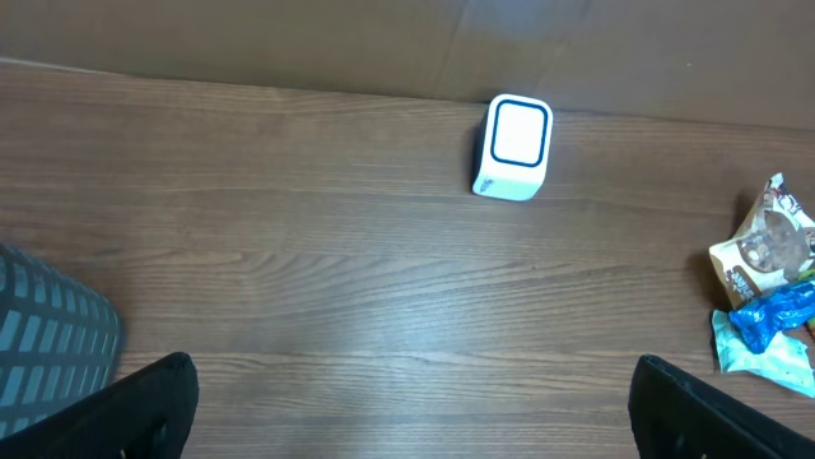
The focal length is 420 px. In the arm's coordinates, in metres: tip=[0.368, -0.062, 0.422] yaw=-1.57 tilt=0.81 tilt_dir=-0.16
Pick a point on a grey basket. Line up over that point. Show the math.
Grey basket: pixel (60, 329)
Spot straight below the gripper: (348, 377)
Error right in the image: about -0.239 m
Error up in the image: about 0.033 m
Image right, in the arm's axes = (cos(yaw), sin(yaw)) = (cos(-1.57), sin(-1.57)) = (0.001, -1.000)
Image up, in the arm's axes = (-sin(yaw), cos(yaw)) = (1.000, 0.001)
Move = error right * image right + error up * image up = -0.239 * (0.001, -1.000) + 0.033 * (1.000, 0.001) = (0.033, 0.239) m
Target = tip + move = (0.368, -0.062) + (0.033, 0.239) = (0.401, 0.177) m
Distance to move = sqrt(0.033^2 + 0.239^2) = 0.241 m
Lined up before the move (within 0.02 m)? 0.241 >= 0.02, so no
